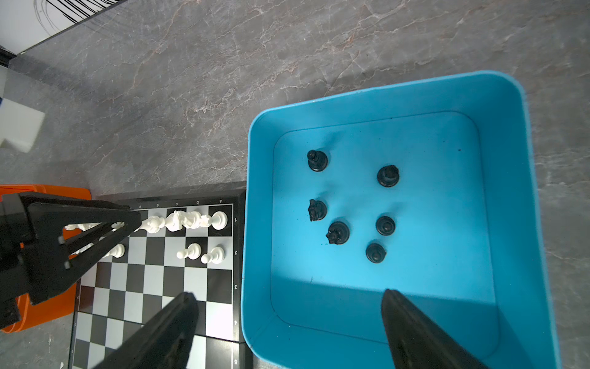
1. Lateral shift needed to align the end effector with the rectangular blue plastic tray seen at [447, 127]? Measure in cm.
Close to 13.8 cm right.
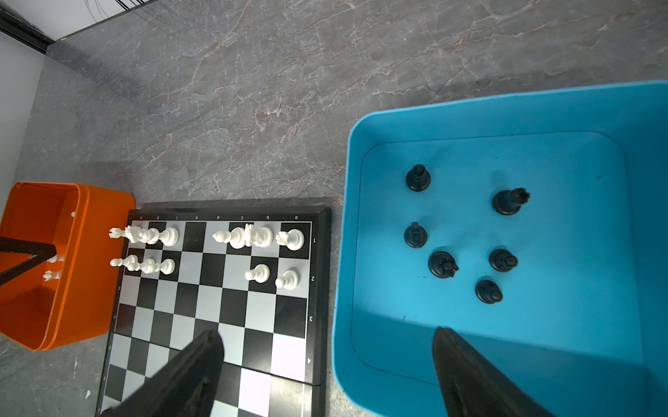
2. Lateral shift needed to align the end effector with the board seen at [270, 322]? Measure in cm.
Close to 4.9 cm left.
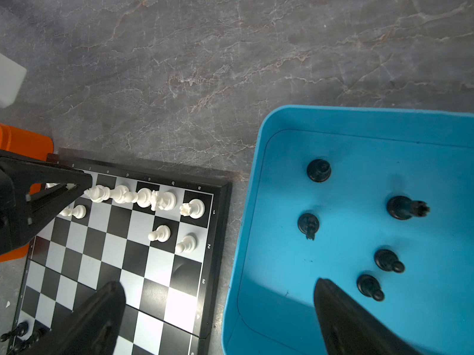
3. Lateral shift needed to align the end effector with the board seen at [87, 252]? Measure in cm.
Close to 15.7 cm left.
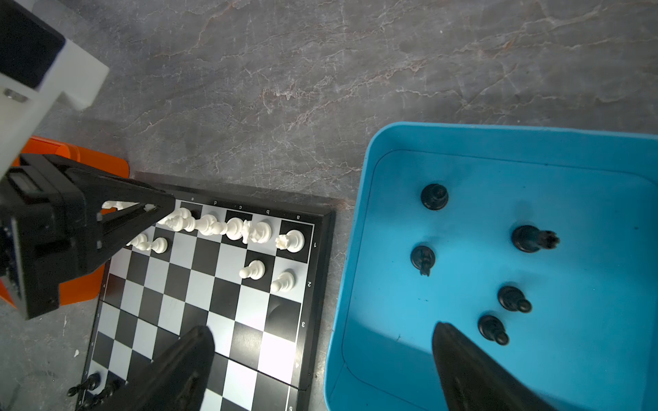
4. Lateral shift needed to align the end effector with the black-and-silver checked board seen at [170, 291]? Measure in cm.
Close to 15.7 cm left.
